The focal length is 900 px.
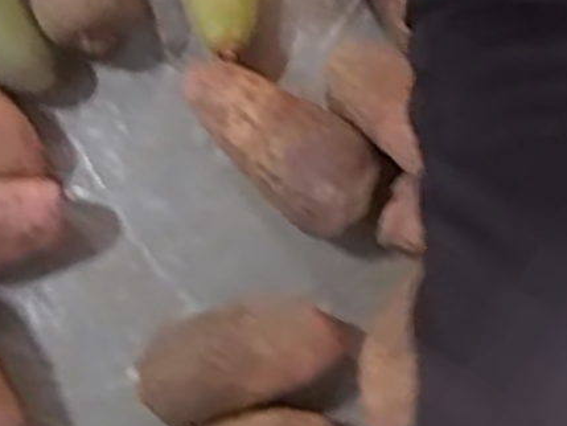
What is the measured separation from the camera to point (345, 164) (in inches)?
23.85

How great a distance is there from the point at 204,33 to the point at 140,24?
0.074 metres

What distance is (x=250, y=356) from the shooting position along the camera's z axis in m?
0.586

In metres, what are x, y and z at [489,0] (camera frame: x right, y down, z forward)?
(0.079, -0.081, 0.335)

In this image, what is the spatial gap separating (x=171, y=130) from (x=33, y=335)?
18.2cm

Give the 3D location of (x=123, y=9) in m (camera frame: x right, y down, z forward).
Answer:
(-0.120, -0.156, 0.709)

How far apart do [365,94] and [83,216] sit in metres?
0.238

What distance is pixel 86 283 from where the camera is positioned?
2.291 feet

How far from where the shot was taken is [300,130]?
0.617 m

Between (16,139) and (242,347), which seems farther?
(16,139)

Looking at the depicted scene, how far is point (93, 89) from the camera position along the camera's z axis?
2.400ft

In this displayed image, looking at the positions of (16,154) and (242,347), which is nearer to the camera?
(242,347)

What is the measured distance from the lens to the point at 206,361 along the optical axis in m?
0.584

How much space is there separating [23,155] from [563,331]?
51.8 cm

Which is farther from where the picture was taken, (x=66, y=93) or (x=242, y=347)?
(x=66, y=93)

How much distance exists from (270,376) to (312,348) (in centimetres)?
3.4

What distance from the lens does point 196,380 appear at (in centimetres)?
58.8

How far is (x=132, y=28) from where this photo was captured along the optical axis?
0.727 m

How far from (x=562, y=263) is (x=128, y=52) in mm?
517

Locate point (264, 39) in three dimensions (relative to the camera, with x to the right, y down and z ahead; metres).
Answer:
(-0.013, -0.139, 0.728)

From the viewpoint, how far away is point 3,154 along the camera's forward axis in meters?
0.690
